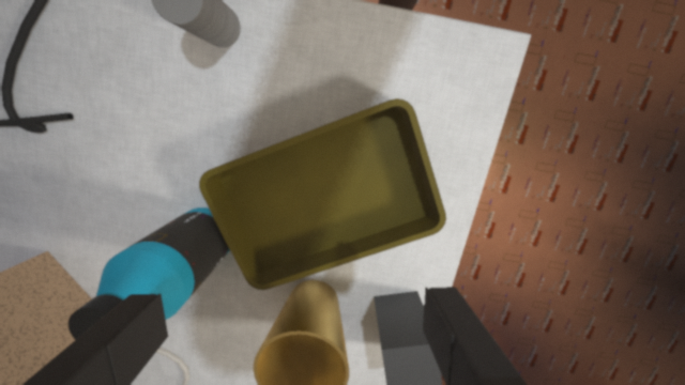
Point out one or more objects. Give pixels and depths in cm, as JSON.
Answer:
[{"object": "bottle", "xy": [157, 267], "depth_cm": 20.4}, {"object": "tray", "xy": [326, 196], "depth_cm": 29.4}, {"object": "block", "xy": [405, 340], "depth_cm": 25.7}, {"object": "cup", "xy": [305, 351], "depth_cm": 29.7}, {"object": "cylinder", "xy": [202, 19], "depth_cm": 20.1}]

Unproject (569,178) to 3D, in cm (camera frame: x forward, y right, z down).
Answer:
(96.8, 75.3, -4.8)

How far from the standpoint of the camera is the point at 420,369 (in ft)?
0.840

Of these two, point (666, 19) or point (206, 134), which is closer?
point (206, 134)

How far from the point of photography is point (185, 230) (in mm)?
248

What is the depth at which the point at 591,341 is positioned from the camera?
3.710 ft

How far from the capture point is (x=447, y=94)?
0.886ft

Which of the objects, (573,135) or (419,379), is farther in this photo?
(573,135)

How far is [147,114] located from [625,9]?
1232mm

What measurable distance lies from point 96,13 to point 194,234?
21.4 cm

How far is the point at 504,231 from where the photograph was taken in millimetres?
1020

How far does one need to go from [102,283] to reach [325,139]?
20.1 centimetres

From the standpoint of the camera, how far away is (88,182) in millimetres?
297

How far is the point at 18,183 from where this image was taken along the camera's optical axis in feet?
0.980

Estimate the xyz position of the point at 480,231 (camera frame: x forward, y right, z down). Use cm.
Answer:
(102.1, 48.1, 13.7)

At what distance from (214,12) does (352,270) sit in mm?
261

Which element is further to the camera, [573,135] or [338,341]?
[573,135]

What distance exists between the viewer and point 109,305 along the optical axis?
0.175 m
